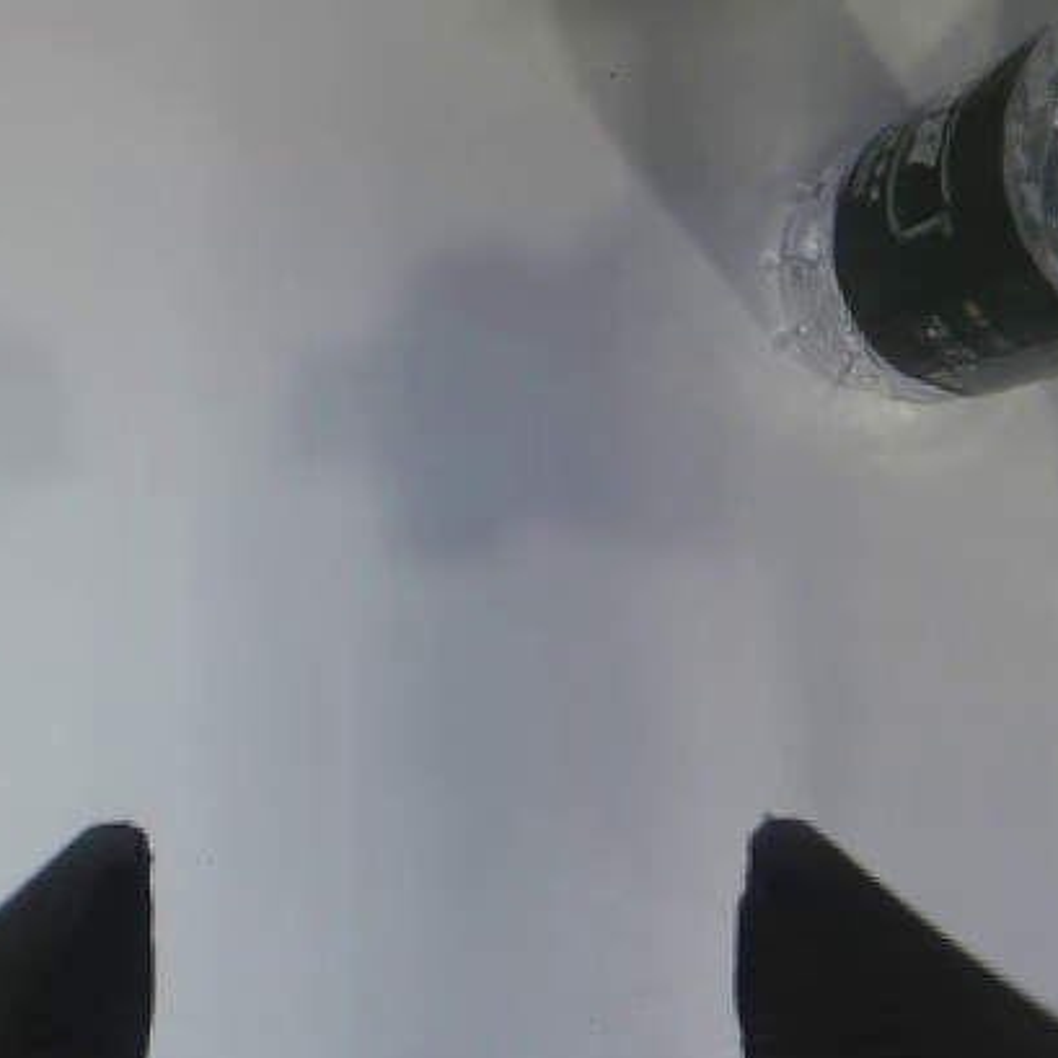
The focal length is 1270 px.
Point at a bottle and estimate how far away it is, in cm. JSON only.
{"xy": [1048, 226], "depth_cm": 20.2}
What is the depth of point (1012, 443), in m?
0.301
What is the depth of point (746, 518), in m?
0.288
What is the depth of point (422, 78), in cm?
27.3
